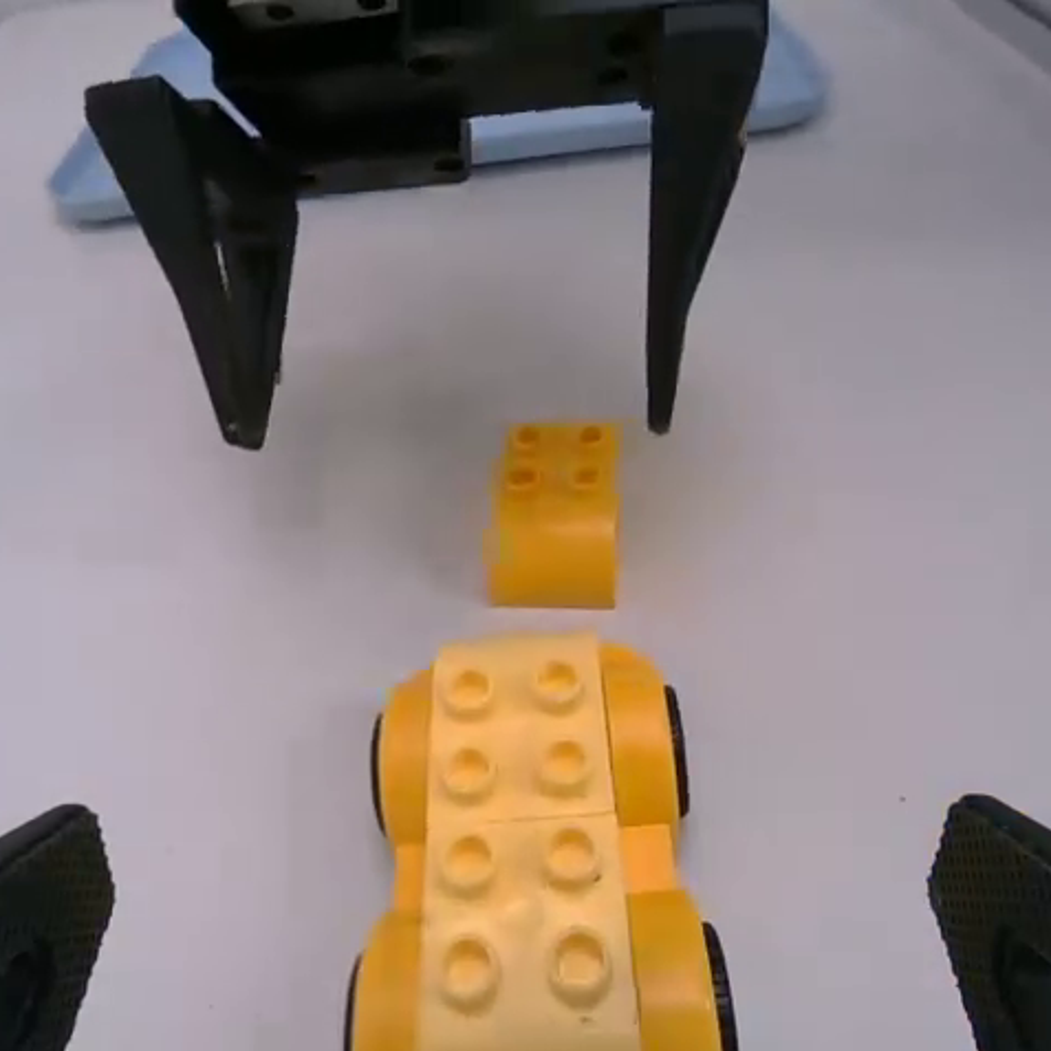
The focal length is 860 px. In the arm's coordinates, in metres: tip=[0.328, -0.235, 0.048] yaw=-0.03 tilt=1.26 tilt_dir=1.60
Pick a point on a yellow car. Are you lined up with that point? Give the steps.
Yellow car: pixel (540, 930)
Going straight down, the gripper lands at: (574, 975)
Offset right in the picture ≈ -0.005 m
Offset up in the picture ≈ 0.007 m
Picture right, in the arm's axes = (cos(yaw), sin(yaw)) = (cos(-0.03), sin(-0.03)) = (1.000, -0.030)
Picture up, in the arm's axes = (-sin(yaw), cos(yaw)) = (0.030, 1.000)
Move = offset right · picture right + offset up · picture up = -0.005 · (1.000, -0.030) + 0.007 · (0.030, 1.000) = (-0.005, 0.007) m
Target = tip + move = (0.328, -0.235) + (-0.005, 0.007) = (0.323, -0.228) m
Length of the move = √((-0.005)² + 0.007²) = 0.009 m
Lined up (within 0.02 m)? 0.009 < 0.02, so yes
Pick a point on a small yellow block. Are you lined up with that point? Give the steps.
Small yellow block: pixel (551, 540)
Going straight down, the gripper lands at: (574, 975)
Offset right in the picture ≈ -0.003 m
Offset up in the picture ≈ 0.108 m
Picture right, in the arm's axes = (cos(yaw), sin(yaw)) = (cos(-0.03), sin(-0.03)) = (1.000, -0.030)
Picture up, in the arm's axes = (-sin(yaw), cos(yaw)) = (0.030, 1.000)
Move = offset right · picture right + offset up · picture up = -0.003 · (1.000, -0.030) + 0.108 · (0.030, 1.000) = (0.000, 0.108) m
Target = tip + move = (0.328, -0.235) + (0.000, 0.108) = (0.328, -0.127) m
Length of the move = √(0.000² + 0.108²) = 0.108 m
Lined up (within 0.02 m)? 0.108 ≥ 0.02, so no
